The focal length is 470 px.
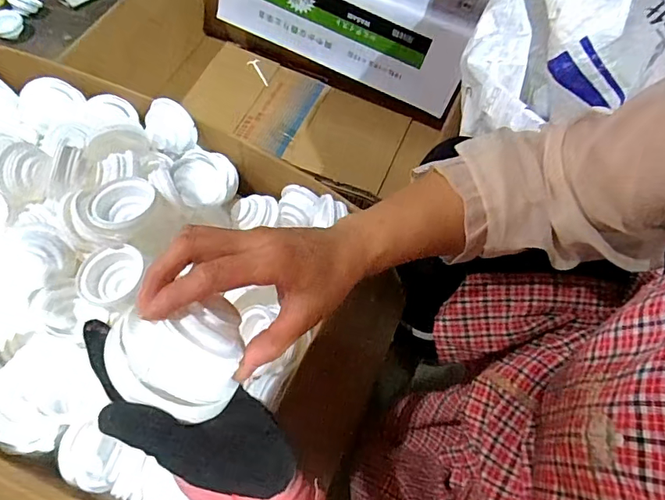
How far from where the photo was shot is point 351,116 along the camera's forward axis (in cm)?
110.5

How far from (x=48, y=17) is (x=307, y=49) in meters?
0.710

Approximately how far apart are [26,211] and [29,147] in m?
0.094

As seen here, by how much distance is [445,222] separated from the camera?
0.361m

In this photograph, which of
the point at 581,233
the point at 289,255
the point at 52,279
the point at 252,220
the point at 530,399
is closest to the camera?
the point at 289,255

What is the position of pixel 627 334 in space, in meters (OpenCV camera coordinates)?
(0.182, 0.052, 0.294)

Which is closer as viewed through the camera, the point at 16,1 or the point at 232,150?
the point at 232,150

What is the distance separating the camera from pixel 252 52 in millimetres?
1182

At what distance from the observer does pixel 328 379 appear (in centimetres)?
81.9

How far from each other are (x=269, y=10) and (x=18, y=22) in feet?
2.154

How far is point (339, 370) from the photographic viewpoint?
82.7cm

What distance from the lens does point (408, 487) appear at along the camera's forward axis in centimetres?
52.5

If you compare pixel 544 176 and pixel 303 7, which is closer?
pixel 544 176

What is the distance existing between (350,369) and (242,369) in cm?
54.8

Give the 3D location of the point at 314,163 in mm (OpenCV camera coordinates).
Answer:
(-44, -203, 1075)

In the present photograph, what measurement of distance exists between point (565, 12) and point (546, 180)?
0.538 meters

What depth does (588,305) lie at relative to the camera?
0.453 metres

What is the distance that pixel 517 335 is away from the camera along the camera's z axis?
461 millimetres

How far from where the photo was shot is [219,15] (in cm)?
103.3

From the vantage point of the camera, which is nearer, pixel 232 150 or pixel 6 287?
pixel 6 287

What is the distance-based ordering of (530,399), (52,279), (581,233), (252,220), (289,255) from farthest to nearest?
(252,220) → (52,279) → (530,399) → (581,233) → (289,255)

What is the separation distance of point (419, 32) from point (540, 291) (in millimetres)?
686

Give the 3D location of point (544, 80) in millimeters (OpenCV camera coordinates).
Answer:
(414, -334, 903)
